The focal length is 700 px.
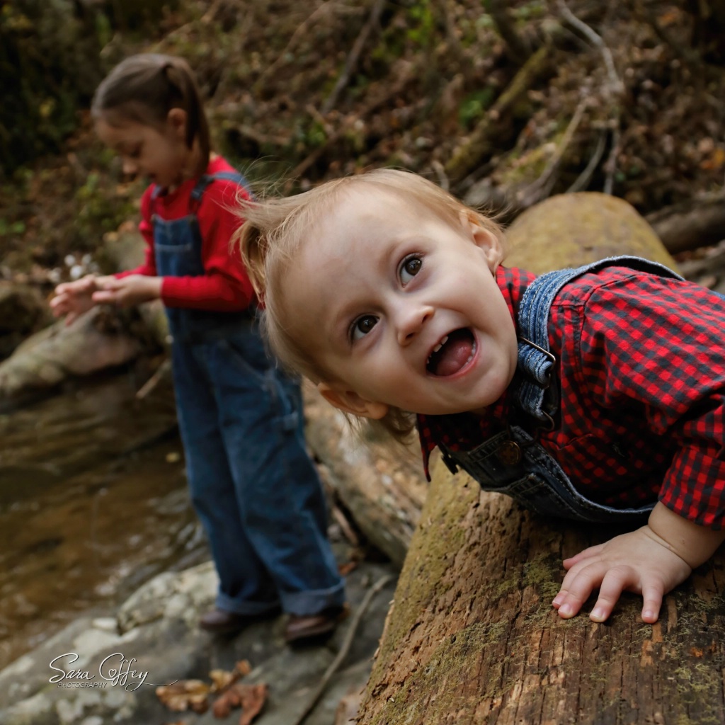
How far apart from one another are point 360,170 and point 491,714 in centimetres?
574

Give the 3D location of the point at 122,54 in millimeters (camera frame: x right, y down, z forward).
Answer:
(-3706, -4768, 10836)

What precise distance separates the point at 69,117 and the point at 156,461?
816 cm

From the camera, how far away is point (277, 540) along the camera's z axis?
287 centimetres

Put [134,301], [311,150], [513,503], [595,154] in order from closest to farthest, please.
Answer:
[513,503] < [134,301] < [595,154] < [311,150]

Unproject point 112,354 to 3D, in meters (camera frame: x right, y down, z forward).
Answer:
(-2.46, -0.08, 6.89)

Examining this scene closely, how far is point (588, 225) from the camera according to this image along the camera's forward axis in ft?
10.3

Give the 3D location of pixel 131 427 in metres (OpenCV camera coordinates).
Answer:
(-1.90, 0.54, 5.77)

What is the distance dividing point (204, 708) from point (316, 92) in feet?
21.3

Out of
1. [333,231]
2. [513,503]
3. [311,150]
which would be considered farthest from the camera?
[311,150]

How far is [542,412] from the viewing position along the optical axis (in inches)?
57.9

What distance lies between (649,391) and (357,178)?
2.56ft

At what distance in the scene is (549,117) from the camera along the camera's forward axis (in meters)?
5.43

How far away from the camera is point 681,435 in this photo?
129 centimetres

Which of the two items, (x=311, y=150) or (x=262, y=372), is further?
(x=311, y=150)

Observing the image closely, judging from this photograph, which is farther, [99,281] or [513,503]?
[99,281]

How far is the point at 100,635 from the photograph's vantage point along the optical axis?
323 centimetres

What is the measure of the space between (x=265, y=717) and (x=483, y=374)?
1.85 m

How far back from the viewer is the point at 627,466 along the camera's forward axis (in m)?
1.51

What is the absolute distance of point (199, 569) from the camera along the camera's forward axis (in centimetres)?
364

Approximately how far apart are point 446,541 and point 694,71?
475 cm

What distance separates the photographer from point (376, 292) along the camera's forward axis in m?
1.41

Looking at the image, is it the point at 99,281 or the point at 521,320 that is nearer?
the point at 521,320
